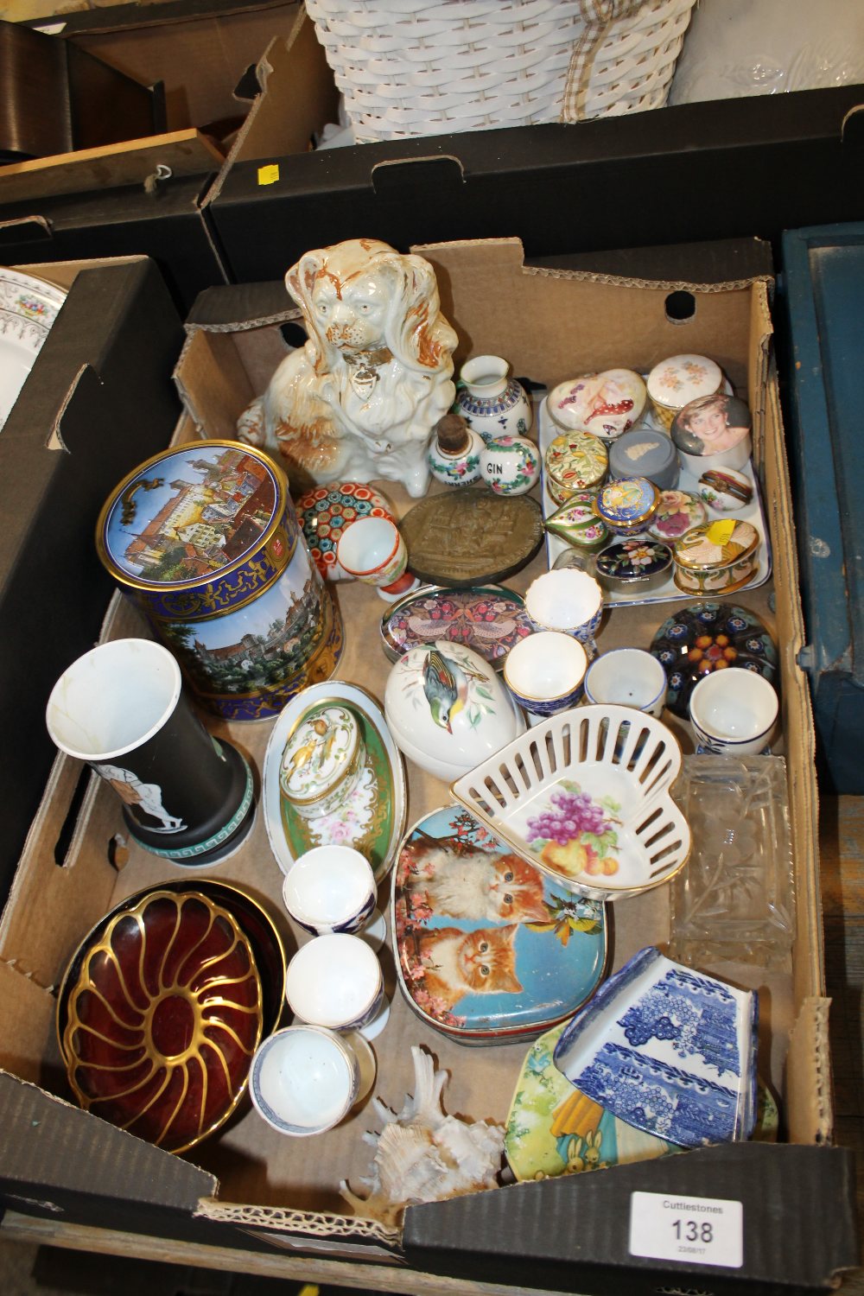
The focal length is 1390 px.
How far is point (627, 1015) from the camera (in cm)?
75.5
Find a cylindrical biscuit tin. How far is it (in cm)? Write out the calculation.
Position in the image: (223, 575)
Opposite edges: (155, 456), (290, 697)
Size in pixels = √((290 - 155)² + (697 - 456)²) = 276 px
True size ≈ 17.3 cm
Depth = focal length · true size / size in pixels = 1390 · 17.3 / 276 = 87.1 cm
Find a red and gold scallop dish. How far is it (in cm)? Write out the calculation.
Position in the image: (165, 1019)
Opposite edges: (149, 1140), (178, 894)
Size in pixels = √((178 - 149)² + (1140 - 894)²) = 248 px
True size ≈ 14.5 cm
Depth = focal length · true size / size in pixels = 1390 · 14.5 / 248 = 81.3 cm
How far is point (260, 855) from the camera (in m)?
0.91
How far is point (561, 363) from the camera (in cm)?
104.7
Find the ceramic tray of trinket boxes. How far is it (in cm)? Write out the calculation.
Position in the image: (690, 489)
Opposite edges: (543, 499), (768, 546)
Size in pixels = √((768 - 543)² + (546 - 499)²) = 230 px
True size ≈ 15.8 cm
Depth = focal length · true size / size in pixels = 1390 · 15.8 / 230 = 95.5 cm
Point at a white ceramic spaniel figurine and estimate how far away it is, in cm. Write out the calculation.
Position in the image: (359, 371)
Opposite edges: (333, 479), (388, 246)
Size in pixels = √((388 - 333)² + (479 - 246)²) = 239 px
True size ≈ 16.4 cm
Depth = focal length · true size / size in pixels = 1390 · 16.4 / 239 = 95.4 cm
